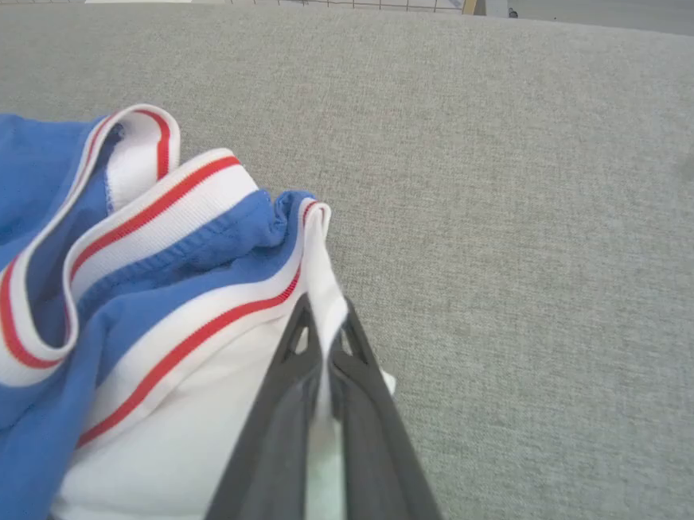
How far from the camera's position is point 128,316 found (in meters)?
0.117

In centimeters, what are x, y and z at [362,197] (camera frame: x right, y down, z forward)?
(0.7, -2.9, 18.7)

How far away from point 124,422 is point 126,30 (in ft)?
0.912

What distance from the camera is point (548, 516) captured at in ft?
0.429

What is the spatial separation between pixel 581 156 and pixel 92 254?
8.65 inches

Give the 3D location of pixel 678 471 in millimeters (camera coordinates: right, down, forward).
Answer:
(112, 71, 137)

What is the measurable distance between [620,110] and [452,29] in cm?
11.2

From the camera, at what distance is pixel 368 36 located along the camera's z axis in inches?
10.11

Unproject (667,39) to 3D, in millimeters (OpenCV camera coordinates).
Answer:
(200, -138, 257)

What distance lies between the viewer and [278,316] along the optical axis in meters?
0.128

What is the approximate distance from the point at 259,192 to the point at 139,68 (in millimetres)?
170

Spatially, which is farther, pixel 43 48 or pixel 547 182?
pixel 43 48

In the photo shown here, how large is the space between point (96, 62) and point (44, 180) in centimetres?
14.5

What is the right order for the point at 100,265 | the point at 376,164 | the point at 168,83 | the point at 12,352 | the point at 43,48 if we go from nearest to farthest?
the point at 12,352 < the point at 100,265 < the point at 376,164 < the point at 168,83 < the point at 43,48

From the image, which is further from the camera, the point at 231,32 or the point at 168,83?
the point at 231,32

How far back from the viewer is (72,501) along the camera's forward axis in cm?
11.1

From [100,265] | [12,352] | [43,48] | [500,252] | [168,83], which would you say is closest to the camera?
[12,352]

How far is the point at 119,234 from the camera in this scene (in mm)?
129

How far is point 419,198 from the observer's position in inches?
7.38

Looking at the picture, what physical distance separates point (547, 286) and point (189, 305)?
0.456ft

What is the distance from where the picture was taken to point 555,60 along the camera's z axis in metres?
0.243

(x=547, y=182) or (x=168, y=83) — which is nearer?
(x=547, y=182)

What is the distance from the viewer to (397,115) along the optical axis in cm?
21.5
